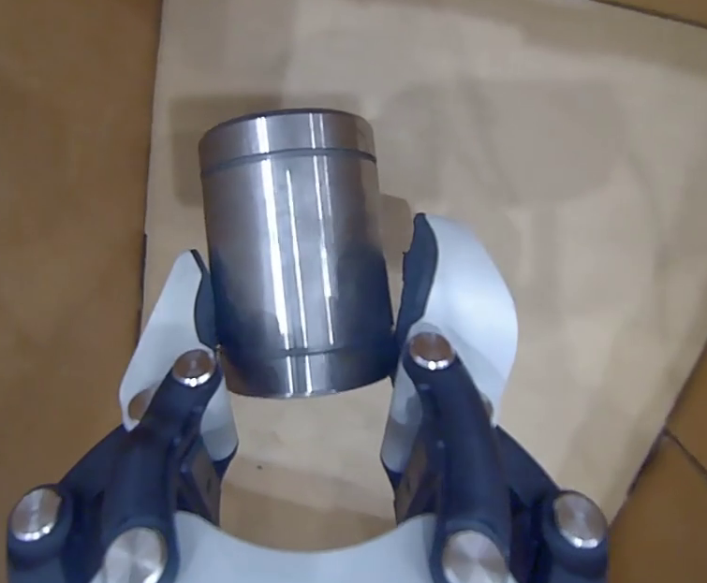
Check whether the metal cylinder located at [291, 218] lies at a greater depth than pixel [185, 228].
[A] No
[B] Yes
A

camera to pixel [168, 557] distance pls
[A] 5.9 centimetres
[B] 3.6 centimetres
A

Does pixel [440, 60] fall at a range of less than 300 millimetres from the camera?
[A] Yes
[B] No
A

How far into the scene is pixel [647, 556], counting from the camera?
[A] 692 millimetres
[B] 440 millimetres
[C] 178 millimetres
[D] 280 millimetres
C

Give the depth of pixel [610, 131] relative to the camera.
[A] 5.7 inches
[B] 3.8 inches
A

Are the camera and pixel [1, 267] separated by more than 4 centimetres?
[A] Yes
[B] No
A

